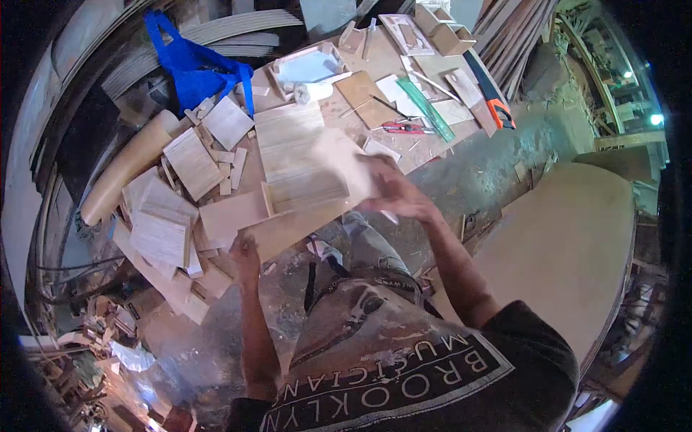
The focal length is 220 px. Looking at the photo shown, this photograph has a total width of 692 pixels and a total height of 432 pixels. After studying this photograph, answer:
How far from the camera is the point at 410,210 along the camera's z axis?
0.38m

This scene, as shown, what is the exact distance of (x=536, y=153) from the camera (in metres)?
1.68

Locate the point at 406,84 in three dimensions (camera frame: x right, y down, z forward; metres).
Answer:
(0.224, -0.439, 0.603)

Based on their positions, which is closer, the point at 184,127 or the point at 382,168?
the point at 382,168

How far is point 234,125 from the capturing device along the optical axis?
53.3 centimetres

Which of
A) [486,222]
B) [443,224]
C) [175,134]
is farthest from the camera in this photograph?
[486,222]

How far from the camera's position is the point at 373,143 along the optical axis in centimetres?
58.7

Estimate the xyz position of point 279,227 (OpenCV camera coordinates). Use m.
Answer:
(-0.160, 0.026, 0.590)

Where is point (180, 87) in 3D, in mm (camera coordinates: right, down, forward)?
(-473, -393, 452)

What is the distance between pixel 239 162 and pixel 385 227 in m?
1.03

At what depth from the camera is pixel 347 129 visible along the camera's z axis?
1.959ft

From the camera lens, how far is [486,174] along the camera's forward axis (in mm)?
1564

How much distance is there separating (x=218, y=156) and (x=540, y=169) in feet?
9.66

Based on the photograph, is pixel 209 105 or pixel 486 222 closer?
pixel 209 105

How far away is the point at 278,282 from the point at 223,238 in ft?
2.94

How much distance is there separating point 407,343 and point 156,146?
28.73 inches

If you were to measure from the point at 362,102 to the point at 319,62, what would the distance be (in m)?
0.19

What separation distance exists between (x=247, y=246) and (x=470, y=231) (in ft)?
5.43

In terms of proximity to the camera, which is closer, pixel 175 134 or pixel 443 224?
pixel 443 224

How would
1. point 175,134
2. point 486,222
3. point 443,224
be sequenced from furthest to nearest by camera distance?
point 486,222 → point 175,134 → point 443,224

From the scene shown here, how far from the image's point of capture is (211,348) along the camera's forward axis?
1.32 metres

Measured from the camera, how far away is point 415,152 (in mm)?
631

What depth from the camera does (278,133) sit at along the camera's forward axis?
1.830 ft
